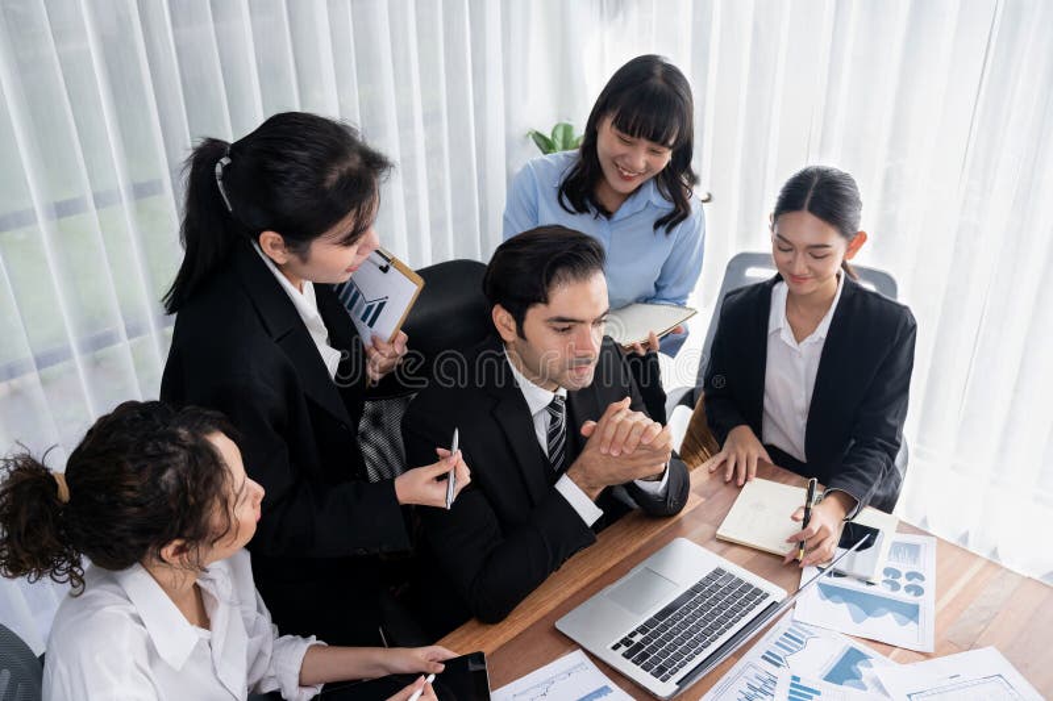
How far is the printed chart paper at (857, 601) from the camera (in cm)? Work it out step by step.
Edge pixels: (795, 604), (935, 604)
Physical span parallel to the image plane ~ 25.6 cm
Span in the image = 935 - 795 = 140 px
Focal length ~ 780 px
Depth = focal length * physical span / span in the image = 780 * 25.6 / 140 = 142.6 cm
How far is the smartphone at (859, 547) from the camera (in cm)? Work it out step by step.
Edge pixels: (858, 522), (858, 579)
Physical span parallel to the image plane ~ 11.2 cm
Span in the image = 579 - 522 = 57 px
Depth = focal length * physical span / span in the image = 780 * 11.2 / 57 = 153.3 cm
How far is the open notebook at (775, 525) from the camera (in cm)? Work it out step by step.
Edge pixels: (730, 507), (888, 553)
Physical span parallel to the image plane ~ 34.6 cm
Span in the image = sqrt((888 - 730)**2 + (553 - 507)**2) = 165 px
Depth = focal length * physical span / span in the image = 780 * 34.6 / 165 = 163.6 cm
